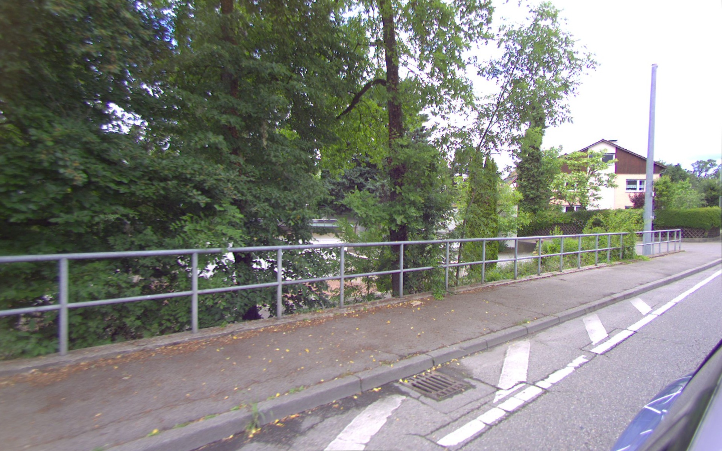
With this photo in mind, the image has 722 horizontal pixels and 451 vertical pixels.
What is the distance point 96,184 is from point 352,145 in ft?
26.1

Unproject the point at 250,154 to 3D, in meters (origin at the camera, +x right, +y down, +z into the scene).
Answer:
(-1.88, -1.14, 6.64)

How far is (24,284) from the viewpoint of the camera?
388 cm

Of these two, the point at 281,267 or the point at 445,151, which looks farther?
the point at 445,151

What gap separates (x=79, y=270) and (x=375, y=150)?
8292 mm

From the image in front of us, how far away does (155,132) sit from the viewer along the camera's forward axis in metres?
6.70

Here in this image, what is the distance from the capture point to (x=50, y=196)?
3.78 m

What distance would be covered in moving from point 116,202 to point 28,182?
1.05 metres

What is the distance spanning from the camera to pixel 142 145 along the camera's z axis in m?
4.60

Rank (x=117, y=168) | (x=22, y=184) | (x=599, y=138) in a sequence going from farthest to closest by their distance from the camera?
(x=599, y=138), (x=117, y=168), (x=22, y=184)

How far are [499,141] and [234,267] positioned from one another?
6.21 meters

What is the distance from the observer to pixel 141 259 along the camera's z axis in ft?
14.6

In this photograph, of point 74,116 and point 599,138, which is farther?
point 599,138

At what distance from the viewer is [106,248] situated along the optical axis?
14.8 ft

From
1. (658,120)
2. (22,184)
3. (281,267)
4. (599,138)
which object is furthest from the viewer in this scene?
(599,138)

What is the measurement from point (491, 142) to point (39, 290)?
338 inches

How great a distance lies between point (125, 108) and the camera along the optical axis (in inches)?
191

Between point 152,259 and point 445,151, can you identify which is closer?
point 152,259

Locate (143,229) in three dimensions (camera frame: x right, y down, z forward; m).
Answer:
(-2.73, 0.10, 4.79)

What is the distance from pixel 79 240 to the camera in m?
4.45

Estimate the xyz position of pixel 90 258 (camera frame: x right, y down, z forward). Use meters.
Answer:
(-3.03, 0.41, 4.25)

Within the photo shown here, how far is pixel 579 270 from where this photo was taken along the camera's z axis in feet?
34.0

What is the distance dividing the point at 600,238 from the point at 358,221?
40.2 ft
